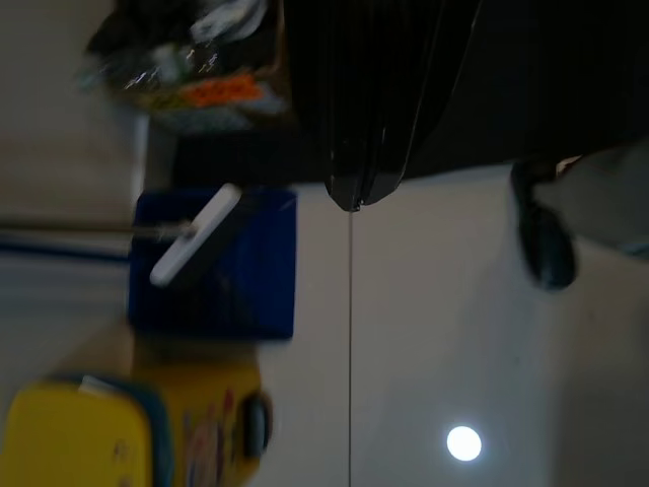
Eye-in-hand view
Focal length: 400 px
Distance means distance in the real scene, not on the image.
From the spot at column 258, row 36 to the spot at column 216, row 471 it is 61.8 cm.
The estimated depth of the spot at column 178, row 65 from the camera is 60.2 cm.
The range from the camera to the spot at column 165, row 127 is 80.5 cm.
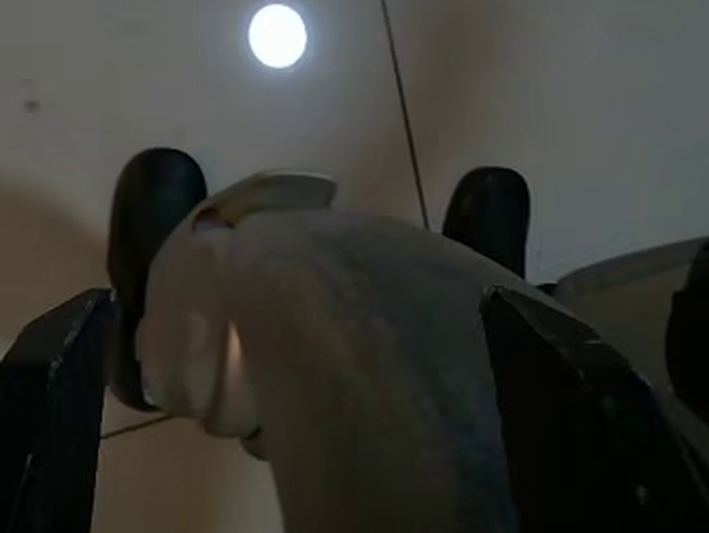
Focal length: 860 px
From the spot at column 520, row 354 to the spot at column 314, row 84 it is 55.2 cm.
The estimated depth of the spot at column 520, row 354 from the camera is 10.6 cm.
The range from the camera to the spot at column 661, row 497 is 8.0 cm.
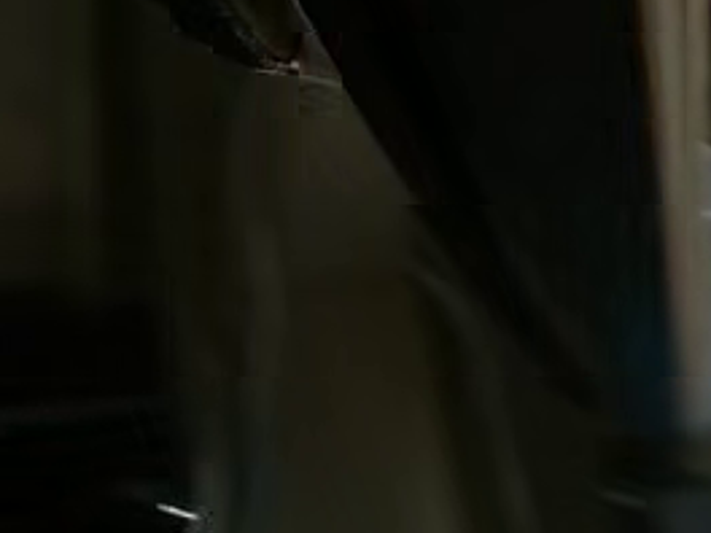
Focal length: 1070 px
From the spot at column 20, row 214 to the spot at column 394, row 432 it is 46.6 cm.
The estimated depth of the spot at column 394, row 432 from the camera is 91.8 cm.
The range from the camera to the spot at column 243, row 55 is 10.0 cm.
